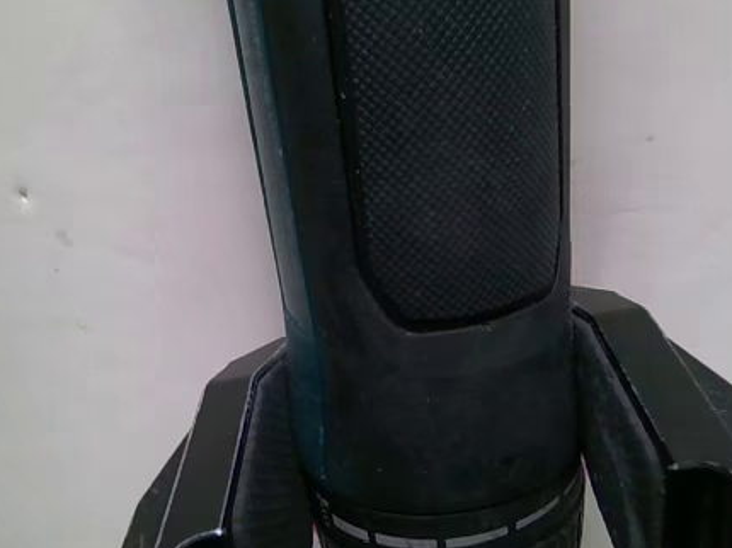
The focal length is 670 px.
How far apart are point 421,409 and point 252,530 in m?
0.02

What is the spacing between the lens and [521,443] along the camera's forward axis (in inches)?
3.04

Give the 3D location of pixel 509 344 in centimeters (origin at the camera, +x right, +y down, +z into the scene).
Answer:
(1.6, 0.8, 7.4)

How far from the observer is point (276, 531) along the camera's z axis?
0.242 feet

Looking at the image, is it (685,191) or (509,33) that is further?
(685,191)

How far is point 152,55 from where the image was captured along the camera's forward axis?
96 mm

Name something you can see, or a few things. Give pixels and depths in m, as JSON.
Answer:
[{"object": "screwdriver", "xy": [424, 111], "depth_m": 0.066}]

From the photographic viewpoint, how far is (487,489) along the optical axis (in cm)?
7.8

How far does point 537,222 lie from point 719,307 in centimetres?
5.1

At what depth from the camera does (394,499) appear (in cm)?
7.9

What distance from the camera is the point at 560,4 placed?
7.0 centimetres

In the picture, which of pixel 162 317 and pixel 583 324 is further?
pixel 162 317

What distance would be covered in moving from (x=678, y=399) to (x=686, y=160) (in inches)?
1.75

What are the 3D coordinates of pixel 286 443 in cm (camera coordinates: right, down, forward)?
(-1.0, 2.1, 8.3)

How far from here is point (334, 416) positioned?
0.256 feet

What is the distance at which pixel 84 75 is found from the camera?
0.322 feet

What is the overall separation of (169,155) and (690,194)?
0.256 feet
